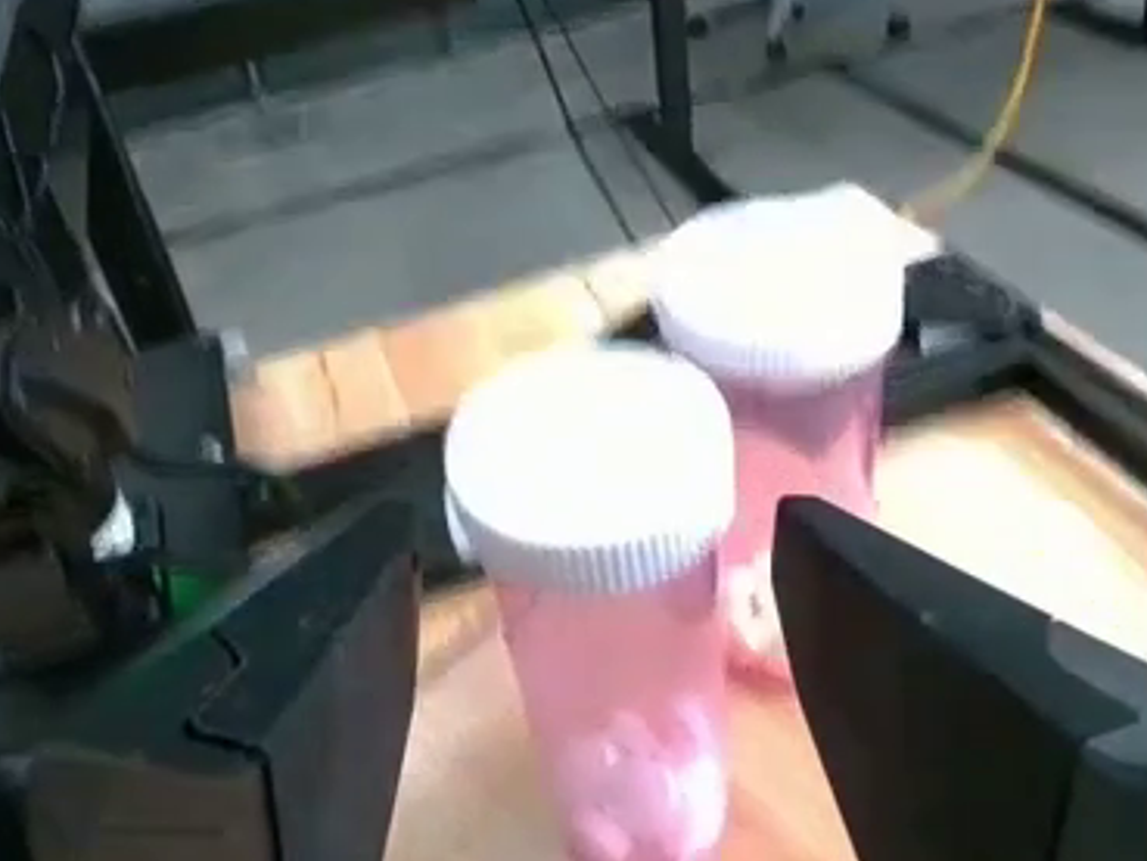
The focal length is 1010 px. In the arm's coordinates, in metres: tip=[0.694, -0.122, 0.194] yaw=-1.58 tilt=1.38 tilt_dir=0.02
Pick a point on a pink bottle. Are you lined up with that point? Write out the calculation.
Pink bottle: at (598, 620)
Spot straight below the gripper: (615, 534)
Gap right in the image: about -0.002 m
Gap up in the image: about -0.018 m
Image right, in the arm's axes = (cos(yaw), sin(yaw)) = (cos(-1.58), sin(-1.58)) = (-0.009, -1.000)
Image up, in the arm's axes = (-sin(yaw), cos(yaw)) = (1.000, -0.009)
Move = gap right * image right + gap up * image up = -0.002 * (-0.009, -1.000) + (-0.018) * (1.000, -0.009) = (-0.018, 0.002) m
Goal = tip + move = (0.694, -0.122) + (-0.018, 0.002) = (0.676, -0.120) m
Length of the move = sqrt((-0.018)^2 + 0.002^2) = 0.018 m
Lined up (within 0.02 m)? 0.018 < 0.02, so yes
